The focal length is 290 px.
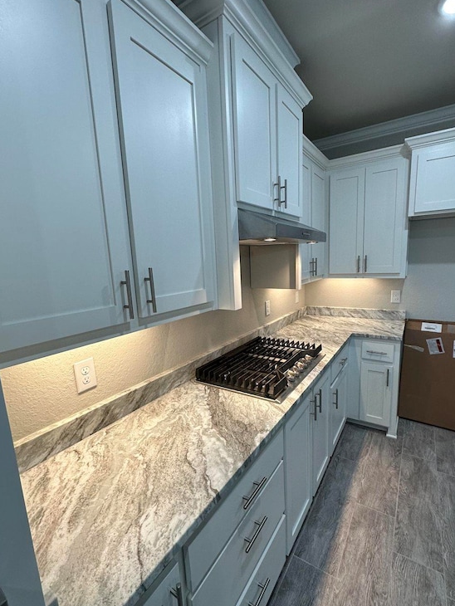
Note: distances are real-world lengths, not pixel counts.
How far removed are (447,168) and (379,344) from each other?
4.81 ft

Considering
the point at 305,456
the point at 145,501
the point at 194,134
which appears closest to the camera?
the point at 145,501

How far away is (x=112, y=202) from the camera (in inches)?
35.1

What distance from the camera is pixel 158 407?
4.43ft

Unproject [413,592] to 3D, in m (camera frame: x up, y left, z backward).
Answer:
(-1.40, -0.90, -1.33)

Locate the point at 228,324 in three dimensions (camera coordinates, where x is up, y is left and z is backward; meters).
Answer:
(-0.15, -0.01, -1.96)

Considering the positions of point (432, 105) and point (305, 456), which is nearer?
point (305, 456)

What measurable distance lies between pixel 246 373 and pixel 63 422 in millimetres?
851

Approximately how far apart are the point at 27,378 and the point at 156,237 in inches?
25.4

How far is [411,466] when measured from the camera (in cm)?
212

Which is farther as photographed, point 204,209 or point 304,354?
point 304,354

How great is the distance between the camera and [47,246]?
750 millimetres

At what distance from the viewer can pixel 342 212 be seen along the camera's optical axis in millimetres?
2671

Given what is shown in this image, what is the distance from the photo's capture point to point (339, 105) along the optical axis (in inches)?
91.2

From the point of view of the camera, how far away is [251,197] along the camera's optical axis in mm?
1371

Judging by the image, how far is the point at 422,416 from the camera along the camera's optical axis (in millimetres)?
2607

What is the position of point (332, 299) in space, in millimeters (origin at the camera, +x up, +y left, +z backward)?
(39, -1157, -3109)

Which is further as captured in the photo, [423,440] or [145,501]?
[423,440]

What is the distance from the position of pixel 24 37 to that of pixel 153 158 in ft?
1.31

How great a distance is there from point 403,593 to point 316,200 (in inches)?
103

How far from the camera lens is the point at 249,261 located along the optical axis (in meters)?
2.14

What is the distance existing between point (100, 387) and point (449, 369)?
2.78 meters

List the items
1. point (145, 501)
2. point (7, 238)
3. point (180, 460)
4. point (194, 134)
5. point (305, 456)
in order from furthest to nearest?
point (305, 456) > point (194, 134) > point (180, 460) > point (145, 501) > point (7, 238)
